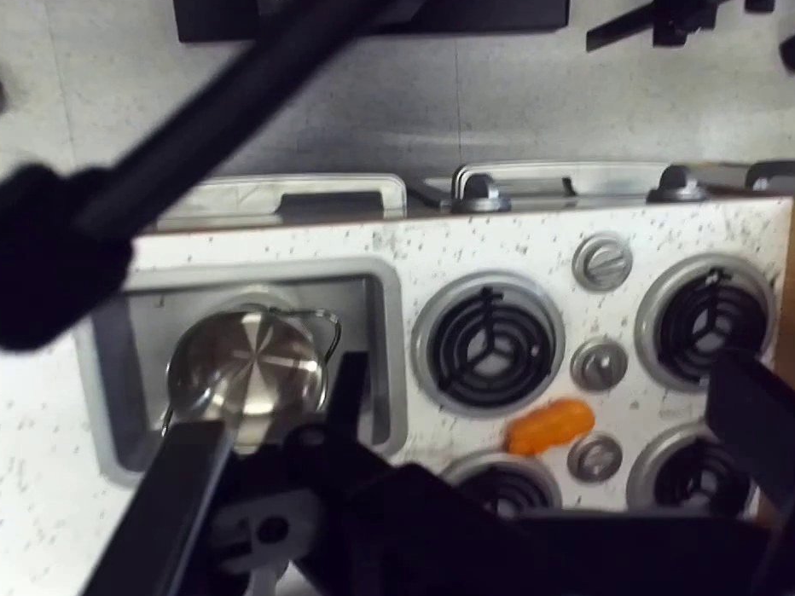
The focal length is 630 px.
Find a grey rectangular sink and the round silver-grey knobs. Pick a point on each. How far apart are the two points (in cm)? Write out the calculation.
Grey rectangular sink: pixel (393, 351), depth ≈ 52.6 cm
Round silver-grey knobs: pixel (595, 458), depth ≈ 58.1 cm
Gap in the image plane ≈ 21.1 cm
Depth gap = 58.1 − 52.6 = 5.5 cm
Total distance = √(gap in the image plane² + depth gap²) = √(21.1² + 5.5²) = 21.8 cm
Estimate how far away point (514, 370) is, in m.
0.541
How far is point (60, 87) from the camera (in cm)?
92.9
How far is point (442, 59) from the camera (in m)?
0.994
